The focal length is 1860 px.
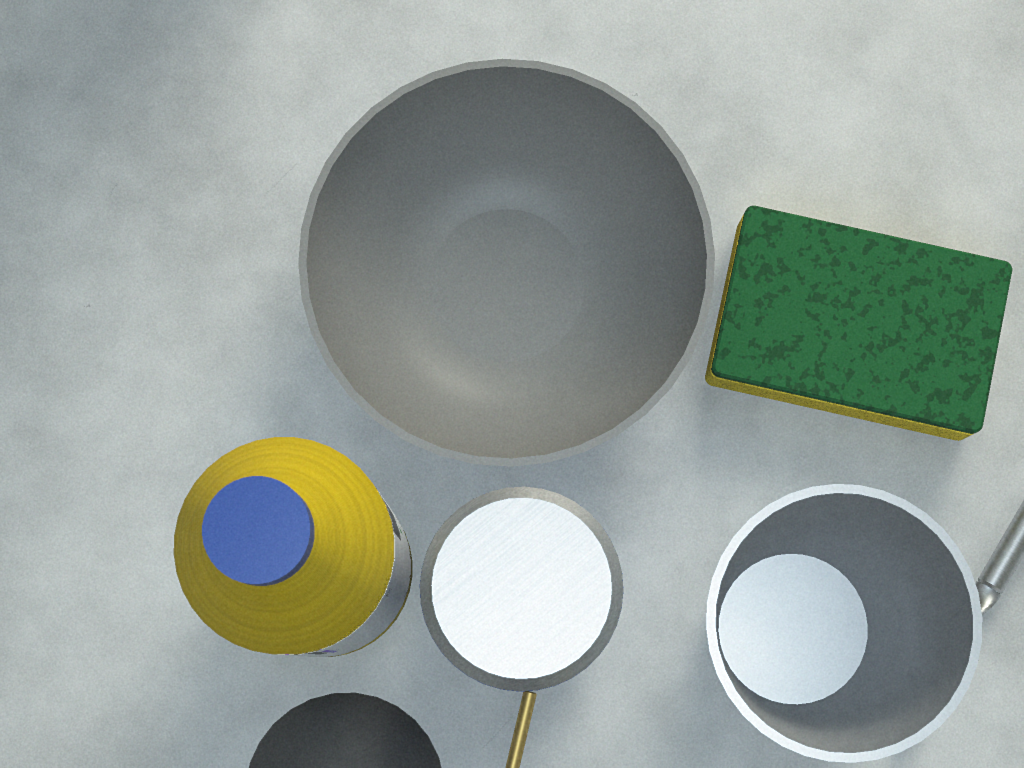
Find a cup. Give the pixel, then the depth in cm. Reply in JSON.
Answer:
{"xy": [844, 623], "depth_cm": 71.3}

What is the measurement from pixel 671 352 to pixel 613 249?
58 mm

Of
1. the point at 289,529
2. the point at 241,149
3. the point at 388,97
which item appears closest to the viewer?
the point at 289,529

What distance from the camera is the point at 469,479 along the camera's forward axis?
0.725 metres

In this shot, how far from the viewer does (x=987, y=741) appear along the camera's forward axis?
71.1 cm

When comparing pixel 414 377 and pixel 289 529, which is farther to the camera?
pixel 414 377

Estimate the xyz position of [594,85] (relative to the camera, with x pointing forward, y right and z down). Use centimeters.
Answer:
(69.7, 3.1, -11.2)

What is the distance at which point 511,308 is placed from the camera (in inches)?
28.79

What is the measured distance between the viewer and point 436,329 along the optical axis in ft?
2.393

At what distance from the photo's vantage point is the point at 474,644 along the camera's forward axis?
59.4 cm

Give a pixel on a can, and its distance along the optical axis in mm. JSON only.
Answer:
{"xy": [521, 589], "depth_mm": 597}

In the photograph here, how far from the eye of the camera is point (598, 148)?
0.722m

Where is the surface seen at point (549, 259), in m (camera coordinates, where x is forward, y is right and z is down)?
(0.734, 0.015, -0.049)

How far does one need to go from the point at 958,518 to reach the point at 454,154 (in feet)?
0.797

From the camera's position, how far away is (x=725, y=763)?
0.709m

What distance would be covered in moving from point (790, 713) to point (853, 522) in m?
0.080

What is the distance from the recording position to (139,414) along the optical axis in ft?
2.388

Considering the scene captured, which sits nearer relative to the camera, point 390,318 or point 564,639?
point 564,639

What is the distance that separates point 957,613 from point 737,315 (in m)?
0.148
